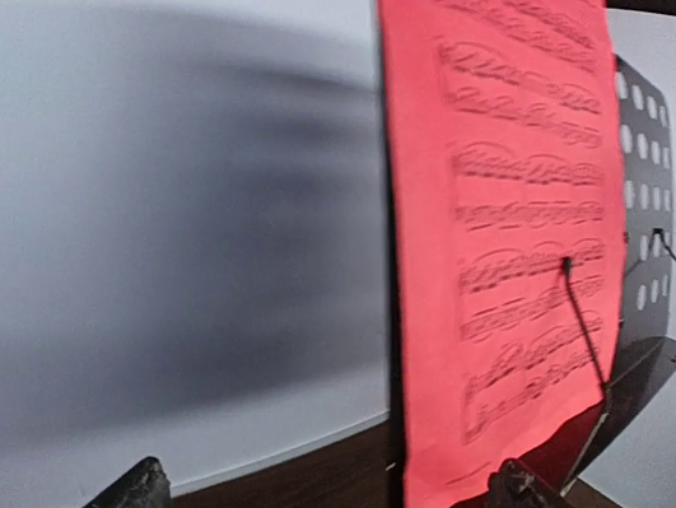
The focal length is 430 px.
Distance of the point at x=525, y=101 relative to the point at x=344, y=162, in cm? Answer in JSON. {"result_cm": 47.0}
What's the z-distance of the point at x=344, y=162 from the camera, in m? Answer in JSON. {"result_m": 0.648}
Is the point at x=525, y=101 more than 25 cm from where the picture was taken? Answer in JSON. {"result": false}
